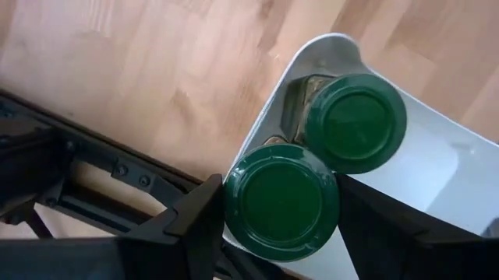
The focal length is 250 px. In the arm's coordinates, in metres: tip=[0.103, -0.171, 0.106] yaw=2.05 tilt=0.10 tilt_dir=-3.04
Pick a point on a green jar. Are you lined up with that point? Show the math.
Green jar: at (282, 201)
Spot straight below the gripper: (274, 186)
Gap right in the image ≈ 0.000 m
Gap up in the image ≈ 0.004 m
Image right, in the arm's axes = (cos(yaw), sin(yaw)) = (cos(2.05), sin(2.05)) = (-0.461, 0.887)
Image up, in the arm's axes = (-sin(yaw), cos(yaw)) = (-0.887, -0.461)
Move = gap right × image right + gap up × image up = 0.000 × (-0.461, 0.887) + 0.004 × (-0.887, -0.461) = (-0.004, -0.002) m
Goal = tip + move = (0.103, -0.171) + (-0.004, -0.002) = (0.099, -0.173) m
Length of the move = √((-0.004)² + (-0.002)²) = 0.004 m
Lined up (within 0.02 m)? 0.004 < 0.02, so yes
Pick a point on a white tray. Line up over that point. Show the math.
White tray: at (437, 168)
Spot straight below the gripper: (274, 186)
Gap right in the image ≈ 0.165 m
Gap up in the image ≈ -0.035 m, after correcting for the viewing angle (in raw pixels, the point is above the landing spot)
Image right, in the arm's axes = (cos(yaw), sin(yaw)) = (cos(2.05), sin(2.05)) = (-0.461, 0.887)
Image up, in the arm's axes = (-sin(yaw), cos(yaw)) = (-0.887, -0.461)
Move = gap right × image right + gap up × image up = 0.165 × (-0.461, 0.887) + (-0.035) × (-0.887, -0.461) = (-0.045, 0.162) m
Goal = tip + move = (0.103, -0.171) + (-0.045, 0.162) = (0.058, -0.009) m
Length of the move = √((-0.045)² + 0.162²) = 0.168 m
Lined up before the move (within 0.02 m)? 0.168 ≥ 0.02, so no
